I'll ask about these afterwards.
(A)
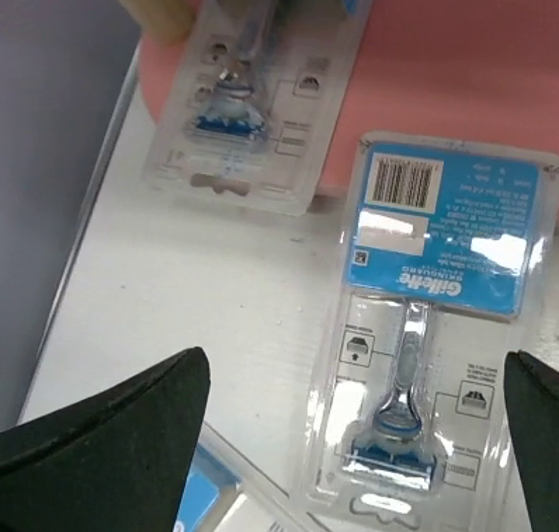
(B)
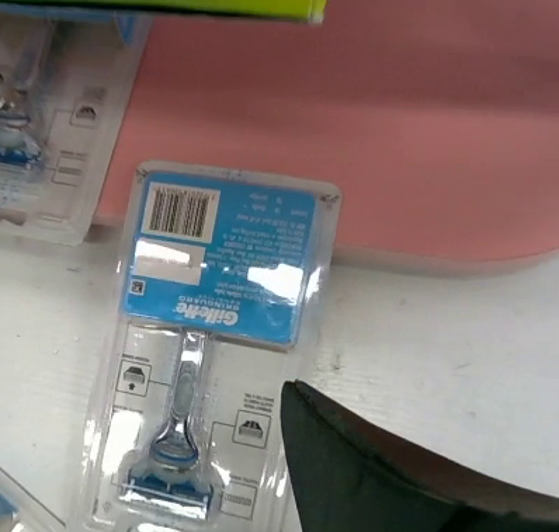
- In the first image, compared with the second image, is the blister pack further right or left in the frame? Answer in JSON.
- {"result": "right"}
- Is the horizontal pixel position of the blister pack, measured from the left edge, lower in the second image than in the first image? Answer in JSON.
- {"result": "yes"}
